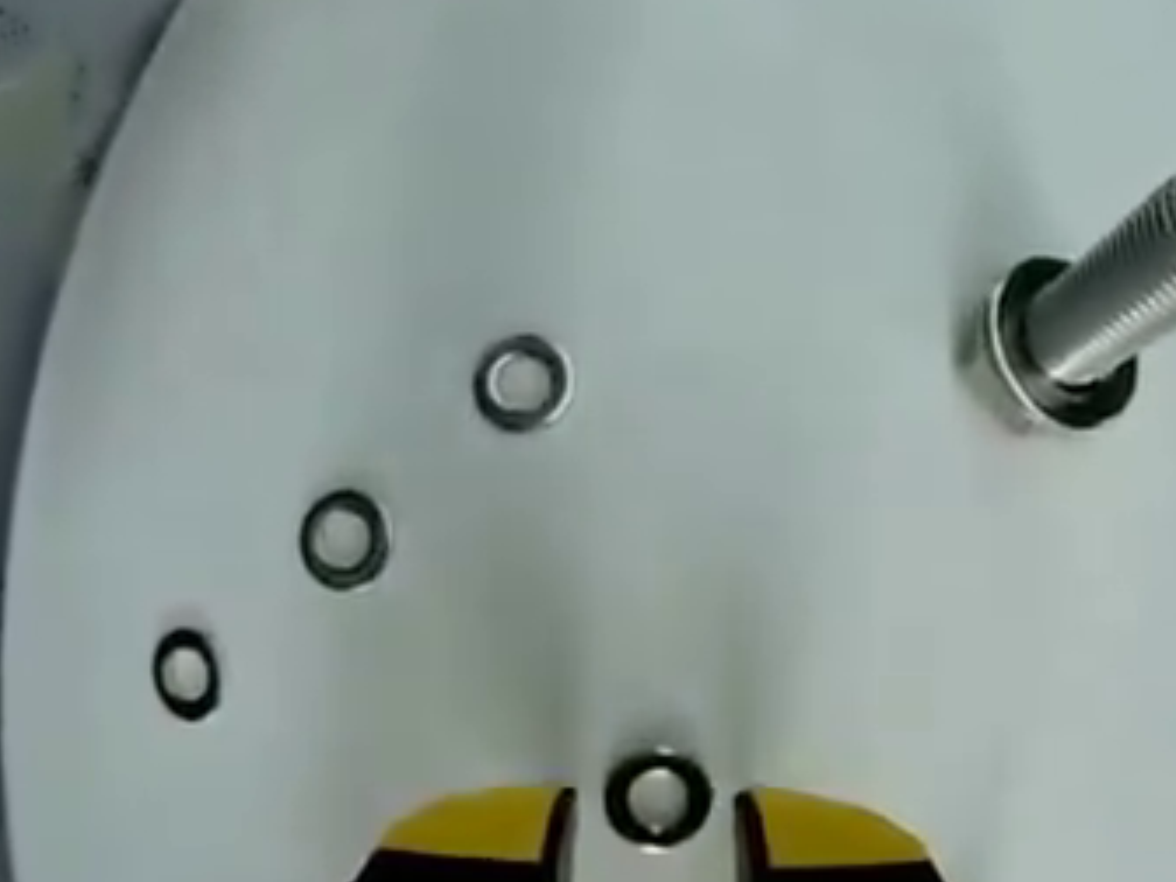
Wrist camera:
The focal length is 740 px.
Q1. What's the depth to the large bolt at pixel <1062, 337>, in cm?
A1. Somewhere near 11.2 centimeters.

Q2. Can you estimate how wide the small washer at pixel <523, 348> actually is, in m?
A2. Around 0.019 meters across.

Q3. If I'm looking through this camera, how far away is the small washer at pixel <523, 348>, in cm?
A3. It's 13.9 centimeters away.

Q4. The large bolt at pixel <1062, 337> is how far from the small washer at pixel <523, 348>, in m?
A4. Best guess: 0.099 meters.

